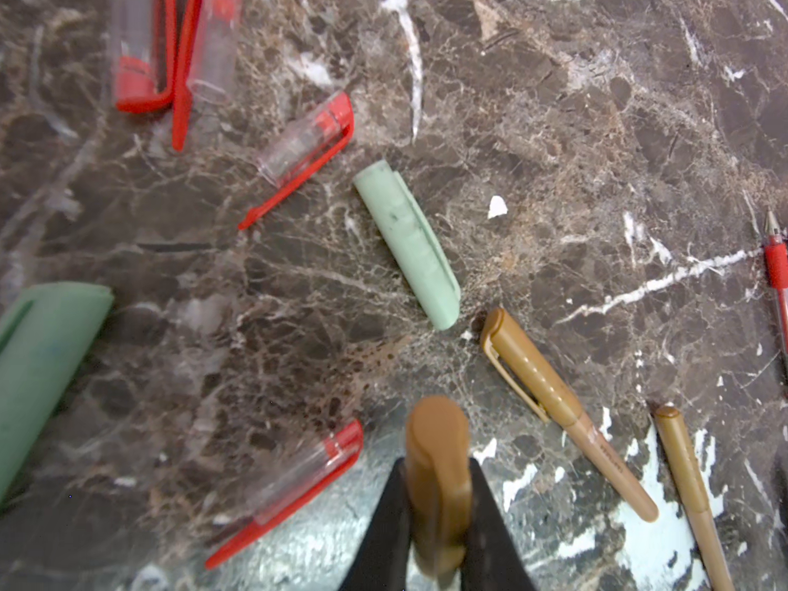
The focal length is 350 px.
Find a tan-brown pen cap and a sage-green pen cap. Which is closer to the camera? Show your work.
Tan-brown pen cap: at (438, 478), depth ≈ 6.8 cm
Sage-green pen cap: at (392, 207), depth ≈ 11.6 cm
Comparison: 6.8 < 11.6
Closer to the camera: tan-brown pen cap
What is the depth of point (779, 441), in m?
0.252
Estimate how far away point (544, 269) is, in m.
0.160
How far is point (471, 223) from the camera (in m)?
0.144
